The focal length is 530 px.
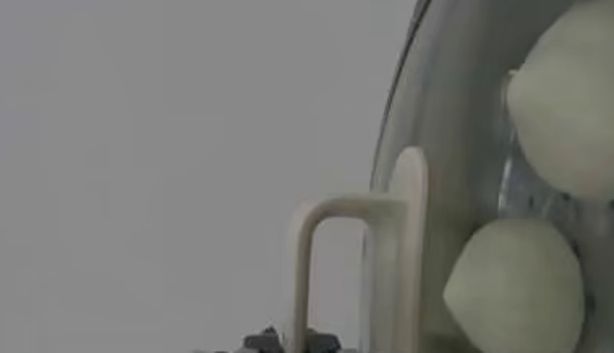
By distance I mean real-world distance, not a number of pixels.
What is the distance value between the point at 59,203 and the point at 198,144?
14.6cm

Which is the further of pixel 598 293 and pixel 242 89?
pixel 242 89

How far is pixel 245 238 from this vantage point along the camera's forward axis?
0.510 meters

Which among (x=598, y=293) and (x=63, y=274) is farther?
(x=63, y=274)

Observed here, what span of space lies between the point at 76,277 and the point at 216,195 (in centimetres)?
15.5

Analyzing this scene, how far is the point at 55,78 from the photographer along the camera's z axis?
512 millimetres

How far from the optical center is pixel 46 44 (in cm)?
51.5

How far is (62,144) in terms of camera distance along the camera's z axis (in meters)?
0.505

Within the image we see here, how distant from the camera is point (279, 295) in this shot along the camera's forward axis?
0.506m

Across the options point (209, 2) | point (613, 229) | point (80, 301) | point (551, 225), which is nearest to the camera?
point (613, 229)

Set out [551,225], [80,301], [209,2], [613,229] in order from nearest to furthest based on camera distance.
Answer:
[613,229] → [551,225] → [80,301] → [209,2]

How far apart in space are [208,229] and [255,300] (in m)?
0.082

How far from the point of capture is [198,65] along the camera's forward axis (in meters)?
0.526

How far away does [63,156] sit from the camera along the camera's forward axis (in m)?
0.504

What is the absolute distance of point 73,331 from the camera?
19.04 inches

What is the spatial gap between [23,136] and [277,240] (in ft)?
0.878

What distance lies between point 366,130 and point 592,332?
12.56 inches

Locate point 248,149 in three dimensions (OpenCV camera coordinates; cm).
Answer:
(-5.8, -2.5, 52.0)

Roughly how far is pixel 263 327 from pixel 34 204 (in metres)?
0.251

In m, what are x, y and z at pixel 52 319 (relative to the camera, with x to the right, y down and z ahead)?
(-0.243, 0.136, 0.483)

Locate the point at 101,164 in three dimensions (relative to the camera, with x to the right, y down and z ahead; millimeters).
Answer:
(-200, -12, 506)

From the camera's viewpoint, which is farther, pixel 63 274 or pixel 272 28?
pixel 272 28

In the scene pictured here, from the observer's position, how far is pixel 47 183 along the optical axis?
0.499 m
